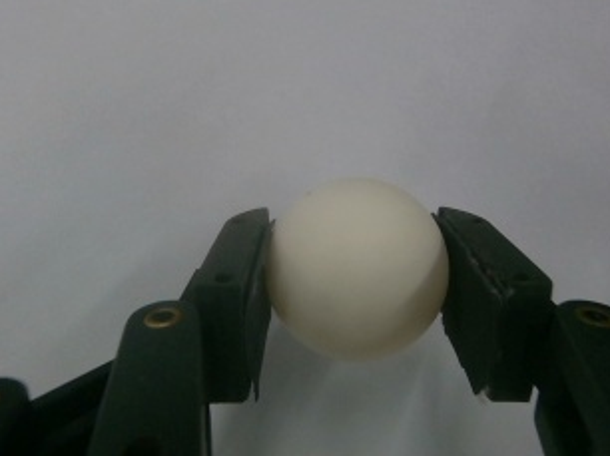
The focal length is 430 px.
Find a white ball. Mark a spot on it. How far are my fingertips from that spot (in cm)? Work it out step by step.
Where the fingertips would meet: at (348, 246), depth: about 11.4 cm
White ball: at (355, 261), depth: about 7.9 cm
Ahead = object depth - fingertip depth = 7.9 - 11.4 = -3.5 cm
Right of the fingertips: about -0.1 cm
Down from the fingertips: about 0.1 cm
Straight-line distance = sqrt(ahead^2 + right^2 + down^2) = sqrt((-3.5)^2 + (-0.1)^2 + 0.1^2) = 3.5 cm
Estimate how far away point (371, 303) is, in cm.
7.9
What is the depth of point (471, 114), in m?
0.189
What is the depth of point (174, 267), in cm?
13.1
